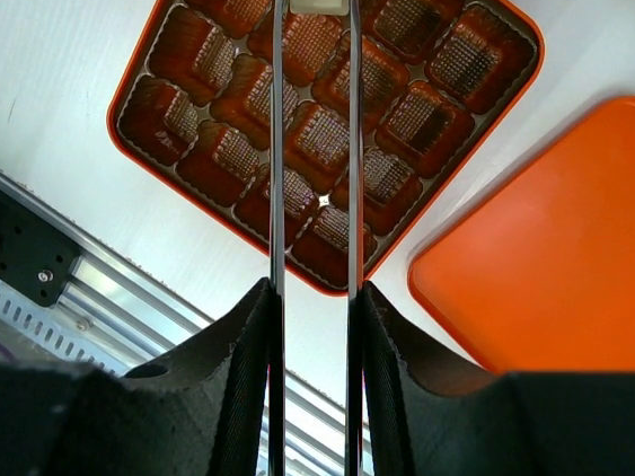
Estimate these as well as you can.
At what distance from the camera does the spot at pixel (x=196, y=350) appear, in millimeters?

It's 86 mm away.

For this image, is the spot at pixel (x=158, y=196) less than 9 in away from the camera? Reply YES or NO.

NO

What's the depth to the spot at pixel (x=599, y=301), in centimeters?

I'd say 29.5 cm.

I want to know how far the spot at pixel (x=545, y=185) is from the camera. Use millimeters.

Close to 276 mm.

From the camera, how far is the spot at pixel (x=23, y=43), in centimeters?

Approximately 31.0 cm.

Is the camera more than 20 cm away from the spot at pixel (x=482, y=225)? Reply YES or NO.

YES

